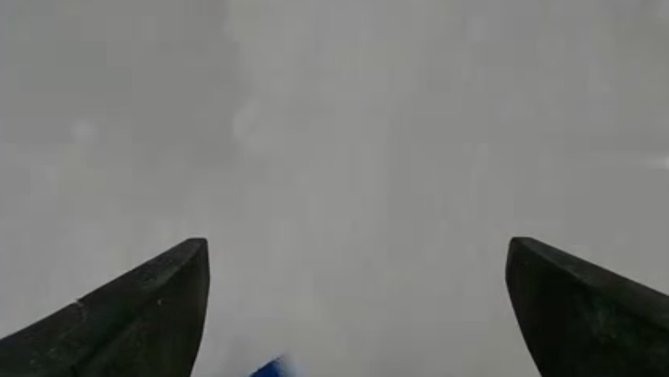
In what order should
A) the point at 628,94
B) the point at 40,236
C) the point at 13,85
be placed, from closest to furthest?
the point at 40,236, the point at 13,85, the point at 628,94

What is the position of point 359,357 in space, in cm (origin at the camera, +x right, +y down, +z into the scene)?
(0.7, 4.9, 15.2)

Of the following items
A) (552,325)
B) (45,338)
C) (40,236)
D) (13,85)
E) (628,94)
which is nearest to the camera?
(45,338)

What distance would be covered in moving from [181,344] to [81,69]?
0.137m

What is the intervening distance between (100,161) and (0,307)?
54 mm

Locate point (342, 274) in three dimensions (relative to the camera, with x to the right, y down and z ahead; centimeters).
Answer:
(0.2, 2.7, 16.2)

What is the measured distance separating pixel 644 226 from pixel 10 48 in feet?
0.776

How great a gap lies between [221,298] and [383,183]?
0.065 metres

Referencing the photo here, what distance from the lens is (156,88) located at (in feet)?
0.606

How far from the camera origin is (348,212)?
17.1 cm

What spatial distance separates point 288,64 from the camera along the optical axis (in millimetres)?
195

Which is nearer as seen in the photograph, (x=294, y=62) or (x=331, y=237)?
(x=331, y=237)

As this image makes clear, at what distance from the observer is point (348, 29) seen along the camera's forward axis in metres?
0.205

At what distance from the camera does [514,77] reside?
0.201 m

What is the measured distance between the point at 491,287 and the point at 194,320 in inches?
4.04

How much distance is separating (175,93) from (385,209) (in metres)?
0.086

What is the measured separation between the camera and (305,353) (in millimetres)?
151

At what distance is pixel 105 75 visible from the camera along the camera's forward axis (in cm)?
18.5

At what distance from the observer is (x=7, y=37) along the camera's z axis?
18.8 centimetres

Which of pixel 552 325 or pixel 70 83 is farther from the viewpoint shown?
pixel 70 83

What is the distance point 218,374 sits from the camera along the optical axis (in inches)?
5.76

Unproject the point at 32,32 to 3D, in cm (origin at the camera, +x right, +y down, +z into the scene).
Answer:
(-11.6, -6.0, 19.0)
